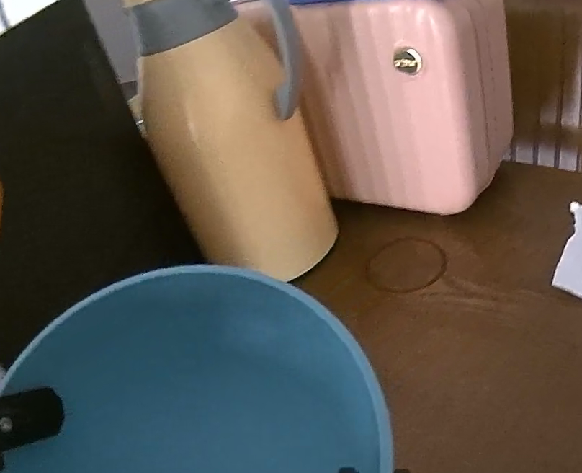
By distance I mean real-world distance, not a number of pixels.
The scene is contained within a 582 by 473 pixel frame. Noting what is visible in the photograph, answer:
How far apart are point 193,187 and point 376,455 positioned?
0.393m

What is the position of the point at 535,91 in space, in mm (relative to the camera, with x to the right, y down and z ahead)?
(326, -215, 670)

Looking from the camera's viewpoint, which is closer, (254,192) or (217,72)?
(217,72)

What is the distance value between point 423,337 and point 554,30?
477mm

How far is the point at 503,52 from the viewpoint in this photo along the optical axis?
49.9 centimetres

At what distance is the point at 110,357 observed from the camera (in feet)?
0.623

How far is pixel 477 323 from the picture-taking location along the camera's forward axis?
42.6 cm

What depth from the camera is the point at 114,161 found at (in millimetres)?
444

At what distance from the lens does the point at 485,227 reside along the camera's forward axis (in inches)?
20.45

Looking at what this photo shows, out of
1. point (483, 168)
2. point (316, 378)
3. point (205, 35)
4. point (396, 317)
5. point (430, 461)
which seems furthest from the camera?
point (483, 168)

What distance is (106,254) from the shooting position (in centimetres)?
42.4

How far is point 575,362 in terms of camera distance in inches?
14.36

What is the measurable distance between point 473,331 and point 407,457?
128mm

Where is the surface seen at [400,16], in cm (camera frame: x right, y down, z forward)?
(8.4, -18.8, 41.7)

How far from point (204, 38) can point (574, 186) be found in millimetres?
411

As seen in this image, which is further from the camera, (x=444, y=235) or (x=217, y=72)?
(x=444, y=235)

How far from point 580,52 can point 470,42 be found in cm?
29.5

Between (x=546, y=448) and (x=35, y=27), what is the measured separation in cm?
48.9

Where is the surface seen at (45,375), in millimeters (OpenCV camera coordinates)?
(-92, 45, 177)

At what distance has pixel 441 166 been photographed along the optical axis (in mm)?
494

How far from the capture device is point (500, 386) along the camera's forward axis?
371 mm

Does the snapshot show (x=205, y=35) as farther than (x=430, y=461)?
Yes

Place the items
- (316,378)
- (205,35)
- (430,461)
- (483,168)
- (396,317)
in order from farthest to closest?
(483,168), (396,317), (205,35), (430,461), (316,378)
